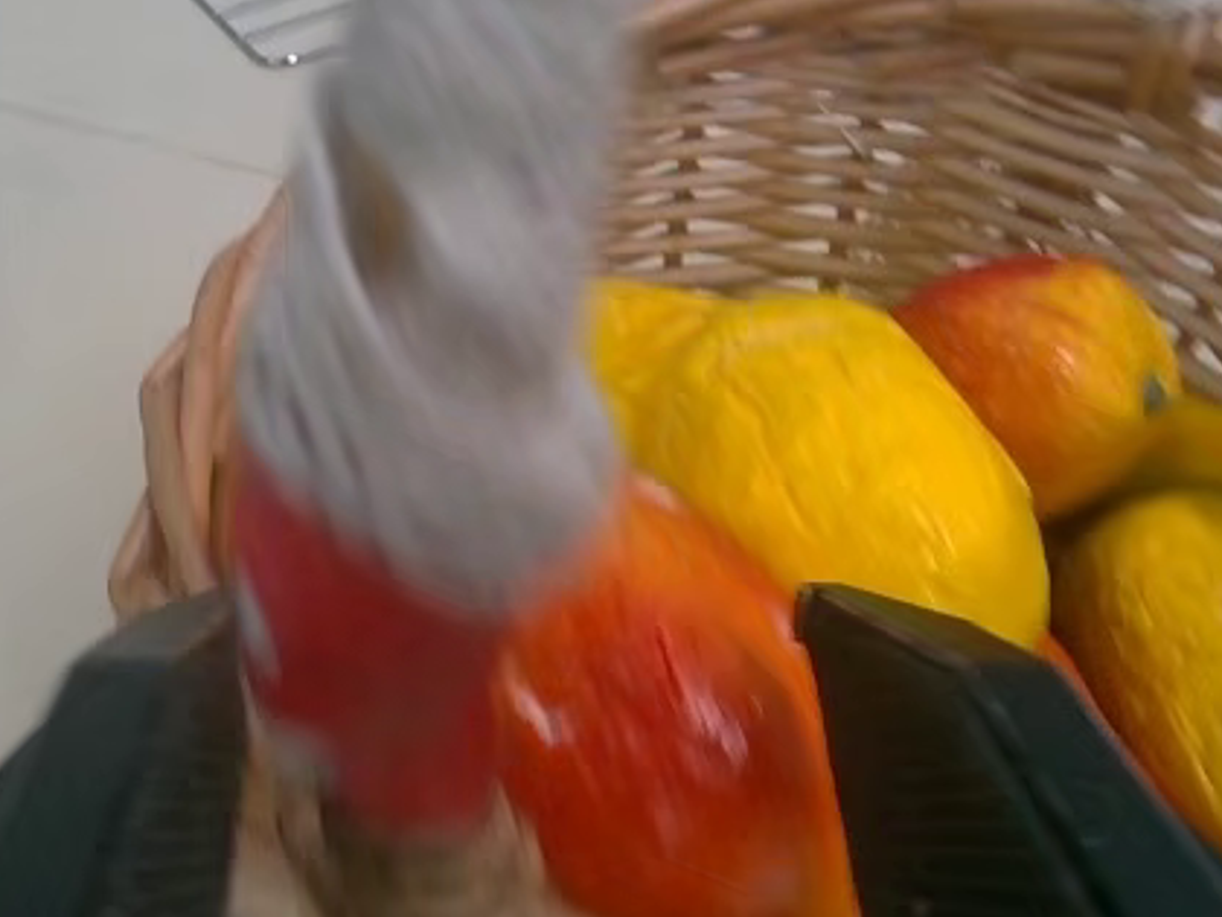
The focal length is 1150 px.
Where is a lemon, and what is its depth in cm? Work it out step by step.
Pixel: (801, 423)
Edges: (690, 333), (1045, 620)
Size in the image = √((1045 − 690)² + (620 − 333)²) = 457 px
Actual size ≈ 6.4 cm
Distance = focal length × actual size ÷ size in the image = 1150 × 6.4 ÷ 457 = 16.1 cm
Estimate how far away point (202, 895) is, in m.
0.075
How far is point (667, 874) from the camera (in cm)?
10.3
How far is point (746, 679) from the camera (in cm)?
11.0
